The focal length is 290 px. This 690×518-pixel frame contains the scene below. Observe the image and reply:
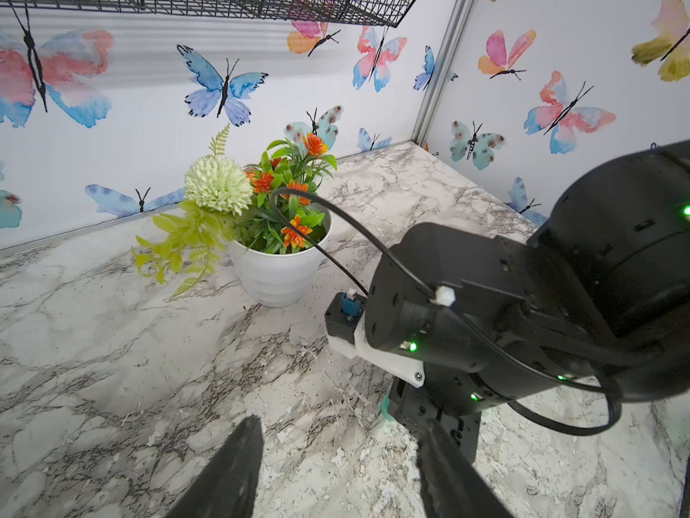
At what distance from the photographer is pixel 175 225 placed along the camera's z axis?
244 mm

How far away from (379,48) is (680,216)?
633 mm

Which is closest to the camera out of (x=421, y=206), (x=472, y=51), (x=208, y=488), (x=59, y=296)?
(x=208, y=488)

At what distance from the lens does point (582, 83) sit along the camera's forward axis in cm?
58.0

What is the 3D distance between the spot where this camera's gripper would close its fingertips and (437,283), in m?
0.063

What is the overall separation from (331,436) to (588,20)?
2.542ft

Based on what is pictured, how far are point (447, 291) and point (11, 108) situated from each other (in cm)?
48.9

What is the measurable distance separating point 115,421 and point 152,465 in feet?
0.186

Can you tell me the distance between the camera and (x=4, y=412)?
0.259m

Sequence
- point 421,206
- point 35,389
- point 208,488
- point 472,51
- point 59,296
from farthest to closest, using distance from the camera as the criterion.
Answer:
point 472,51, point 421,206, point 59,296, point 35,389, point 208,488

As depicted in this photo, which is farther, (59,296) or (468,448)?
(59,296)

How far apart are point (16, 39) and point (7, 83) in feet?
0.146

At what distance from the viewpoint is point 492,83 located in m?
0.692

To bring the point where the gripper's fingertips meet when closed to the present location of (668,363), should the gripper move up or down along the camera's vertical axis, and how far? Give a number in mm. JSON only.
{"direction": "up", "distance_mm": 19}

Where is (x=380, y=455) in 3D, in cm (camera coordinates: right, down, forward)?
(3.6, 19.2, 30.2)

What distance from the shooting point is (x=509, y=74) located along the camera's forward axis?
0.662 meters

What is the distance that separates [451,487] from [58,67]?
0.501m

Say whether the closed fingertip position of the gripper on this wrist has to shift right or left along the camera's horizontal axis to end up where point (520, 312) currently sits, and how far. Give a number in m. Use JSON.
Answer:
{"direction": "right", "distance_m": 0.077}

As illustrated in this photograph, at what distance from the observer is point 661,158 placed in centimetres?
12.4

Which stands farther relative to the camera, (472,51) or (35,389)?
(472,51)

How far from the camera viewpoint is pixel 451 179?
715 millimetres

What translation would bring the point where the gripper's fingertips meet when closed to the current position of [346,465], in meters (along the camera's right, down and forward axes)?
(0.004, 0.143, 0.196)

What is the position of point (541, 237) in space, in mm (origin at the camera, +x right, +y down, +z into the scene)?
(103, -11, 157)

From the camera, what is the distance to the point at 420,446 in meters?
0.079

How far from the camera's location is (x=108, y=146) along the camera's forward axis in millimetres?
393

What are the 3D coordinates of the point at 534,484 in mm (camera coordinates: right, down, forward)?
(204, 228, 315)

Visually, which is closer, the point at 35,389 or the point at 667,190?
the point at 667,190
